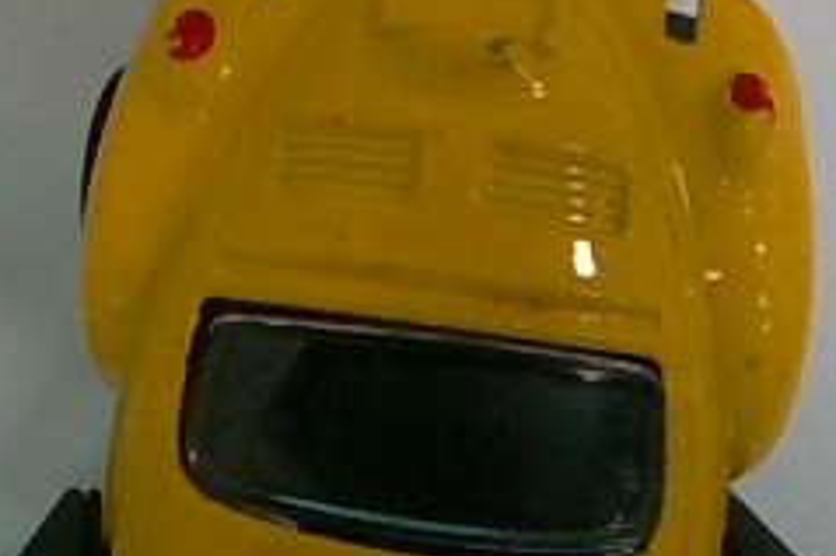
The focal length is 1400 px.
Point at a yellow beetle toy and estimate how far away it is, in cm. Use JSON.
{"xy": [435, 470], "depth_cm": 7.7}
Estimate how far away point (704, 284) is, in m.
0.083
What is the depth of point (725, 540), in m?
0.082
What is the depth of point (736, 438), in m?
0.084
